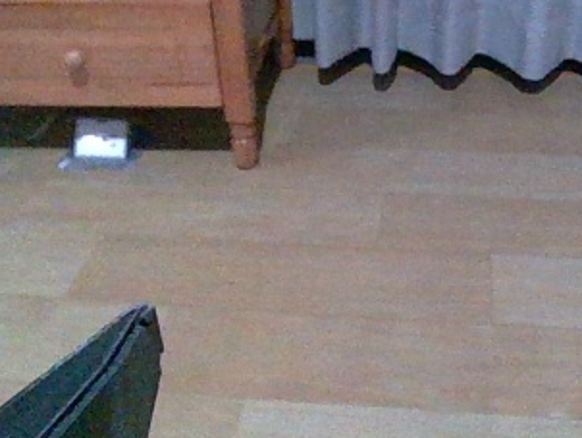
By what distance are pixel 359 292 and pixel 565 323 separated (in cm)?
24.5

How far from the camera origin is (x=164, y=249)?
1.023 m

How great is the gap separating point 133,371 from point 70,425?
14 millimetres

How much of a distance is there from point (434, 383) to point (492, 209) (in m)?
0.324

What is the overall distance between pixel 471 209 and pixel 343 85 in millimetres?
415

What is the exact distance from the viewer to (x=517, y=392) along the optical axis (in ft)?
2.579

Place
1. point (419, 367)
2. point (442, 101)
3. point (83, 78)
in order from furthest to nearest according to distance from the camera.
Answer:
point (442, 101) → point (83, 78) → point (419, 367)

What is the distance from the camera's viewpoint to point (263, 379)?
836 millimetres

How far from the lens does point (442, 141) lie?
3.884 ft

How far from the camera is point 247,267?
98.5 centimetres

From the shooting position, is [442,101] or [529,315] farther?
[442,101]

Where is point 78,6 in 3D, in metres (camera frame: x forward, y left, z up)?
(0.985, 0.262, 0.265)

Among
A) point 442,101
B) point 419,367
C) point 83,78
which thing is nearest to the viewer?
point 419,367

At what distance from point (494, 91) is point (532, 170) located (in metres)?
0.259

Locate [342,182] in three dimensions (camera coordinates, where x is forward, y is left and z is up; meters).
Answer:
(1.116, -0.076, 0.054)

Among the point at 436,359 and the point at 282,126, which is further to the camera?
the point at 282,126

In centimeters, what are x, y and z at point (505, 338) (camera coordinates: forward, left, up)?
(84.8, -24.1, -13.5)

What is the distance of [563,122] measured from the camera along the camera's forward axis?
47.63 inches

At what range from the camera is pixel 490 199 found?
1.057 meters

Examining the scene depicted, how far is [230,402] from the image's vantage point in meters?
0.813

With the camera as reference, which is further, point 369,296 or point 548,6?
point 548,6

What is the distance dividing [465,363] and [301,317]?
19.8 centimetres

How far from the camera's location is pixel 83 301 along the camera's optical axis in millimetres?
950
